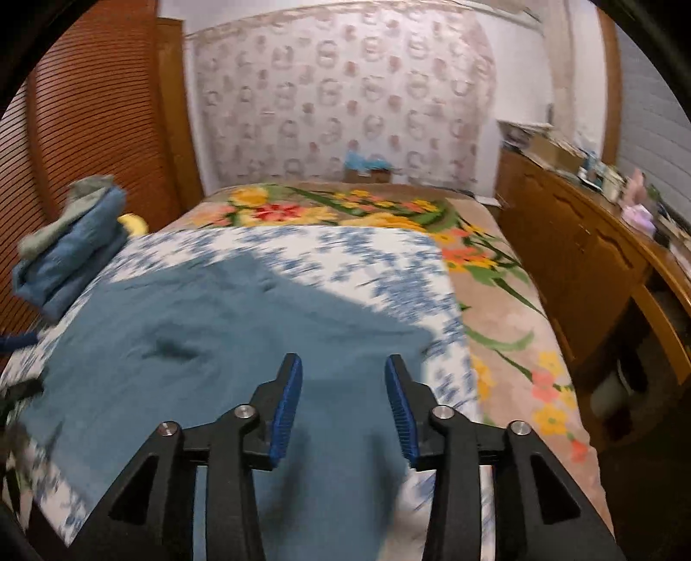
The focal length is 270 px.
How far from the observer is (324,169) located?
204.1cm

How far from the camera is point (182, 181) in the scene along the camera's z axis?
127.9cm

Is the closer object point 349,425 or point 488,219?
point 349,425

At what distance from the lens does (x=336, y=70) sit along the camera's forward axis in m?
1.51

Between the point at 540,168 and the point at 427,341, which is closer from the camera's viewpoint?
the point at 427,341

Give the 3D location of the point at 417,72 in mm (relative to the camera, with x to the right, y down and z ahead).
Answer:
(551, -1637, 1427)

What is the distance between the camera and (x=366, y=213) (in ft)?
3.58

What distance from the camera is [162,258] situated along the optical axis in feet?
1.09

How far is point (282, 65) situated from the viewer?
149.7cm

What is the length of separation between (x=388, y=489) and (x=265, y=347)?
13.4 cm

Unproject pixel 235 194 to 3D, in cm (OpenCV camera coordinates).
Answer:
(-56.1, -55.5, 131.2)

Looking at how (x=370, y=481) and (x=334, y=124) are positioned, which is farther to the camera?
(x=334, y=124)

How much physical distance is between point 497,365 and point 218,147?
2.52m

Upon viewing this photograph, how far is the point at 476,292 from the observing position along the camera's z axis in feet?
2.17

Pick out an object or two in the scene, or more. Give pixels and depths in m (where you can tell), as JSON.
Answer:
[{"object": "wooden cabinet", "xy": [596, 276]}, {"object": "flowered blanket", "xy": [497, 276], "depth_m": 0.717}]

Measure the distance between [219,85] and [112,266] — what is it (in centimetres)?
223.3

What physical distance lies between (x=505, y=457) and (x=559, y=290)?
1495mm

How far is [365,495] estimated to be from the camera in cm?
11.9
